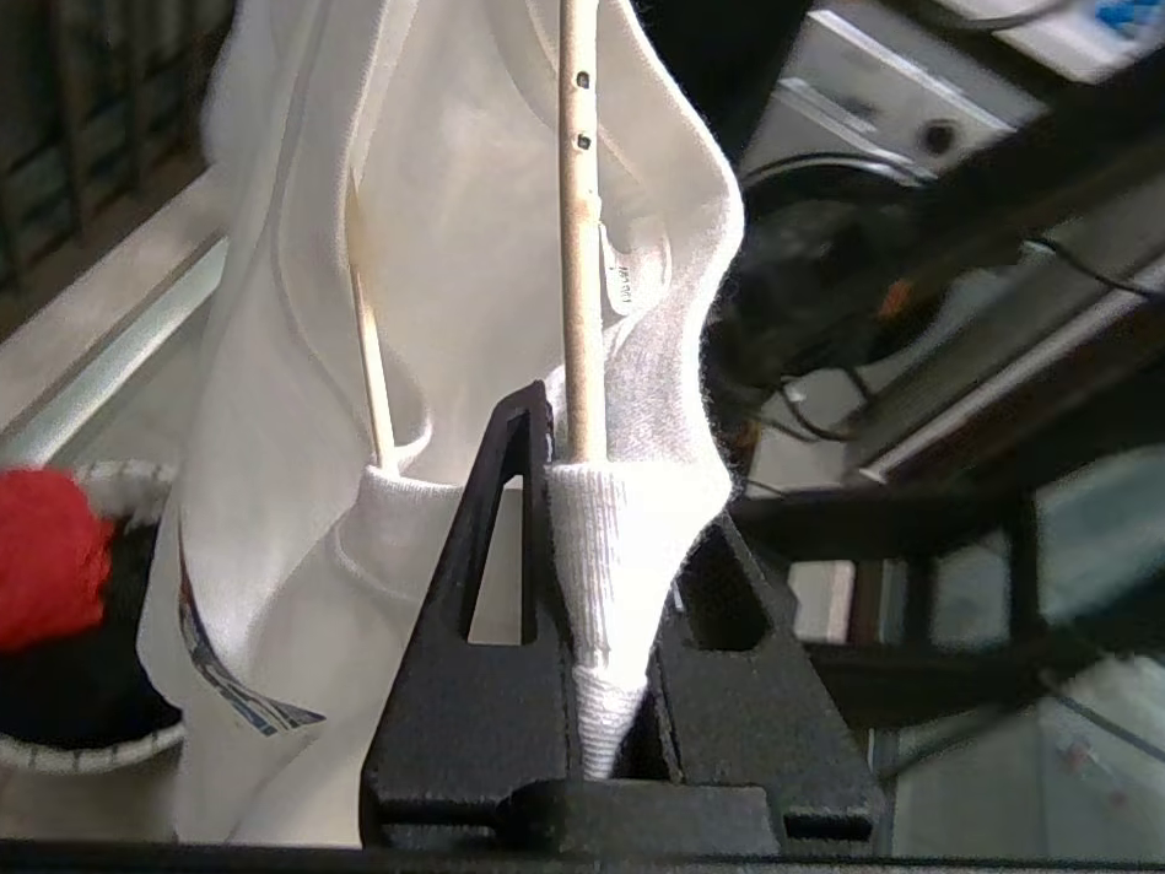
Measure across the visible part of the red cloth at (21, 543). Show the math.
True size ≈ 19.7 cm
Edge pixels: (9, 649), (30, 469)
Size in pixels = √((30 − 9)² + (649 − 469)²) = 181 px
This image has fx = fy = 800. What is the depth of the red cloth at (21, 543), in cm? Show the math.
Distance = focal length × true size / size in pixels = 800 × 19.7 / 181 = 87.1 cm
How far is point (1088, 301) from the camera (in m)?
1.222
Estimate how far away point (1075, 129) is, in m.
0.437
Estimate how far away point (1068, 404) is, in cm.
126.6
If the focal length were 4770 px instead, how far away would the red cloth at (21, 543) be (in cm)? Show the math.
Distance = focal length × true size / size in pixels = 4770 × 19.7 / 181 = 519.2 cm
